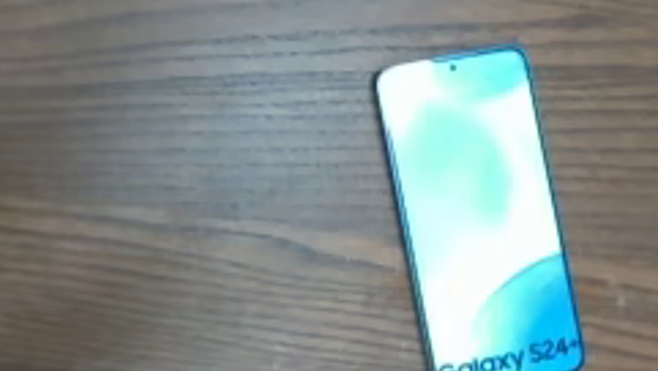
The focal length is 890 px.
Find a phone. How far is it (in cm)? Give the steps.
Position in the image: (490, 279)
Endpoints: (405, 236), (556, 208)
Span in pixels = sqrt((556 - 405)^2 + (236 - 208)^2) = 154 px
Real span: about 7.4 cm
Depth = focal length * real span / span in pixels = 890 * 7.4 / 154 = 42.8 cm
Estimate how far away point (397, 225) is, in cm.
41.6
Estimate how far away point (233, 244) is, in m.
0.405
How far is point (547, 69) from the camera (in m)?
0.432
